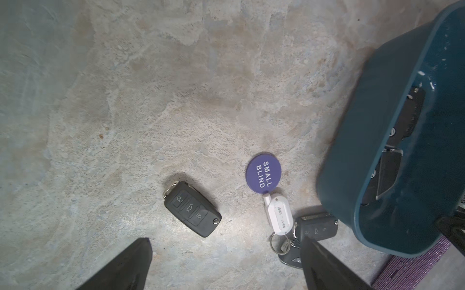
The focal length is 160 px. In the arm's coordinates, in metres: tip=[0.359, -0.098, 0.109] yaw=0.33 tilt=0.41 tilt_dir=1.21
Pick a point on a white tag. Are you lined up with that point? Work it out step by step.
White tag: at (279, 215)
Spot straight below the gripper: (204, 185)
Gap right in the image ≈ 0.091 m
Gap up in the image ≈ -0.043 m
Image right, in the arm's axes = (cos(yaw), sin(yaw)) = (cos(0.33), sin(0.33)) = (0.946, 0.324)
Image up, in the arm's axes = (-sin(yaw), cos(yaw)) = (-0.324, 0.946)
Move = gap right · image right + gap up · image up = 0.091 · (0.946, 0.324) + (-0.043) · (-0.324, 0.946) = (0.100, -0.011) m
Goal = tip + move = (0.359, -0.098) + (0.100, -0.011) = (0.459, -0.109) m
Length of the move = √(0.100² + (-0.011)²) = 0.101 m
Lined up (within 0.02 m)? 0.101 ≥ 0.02, so no
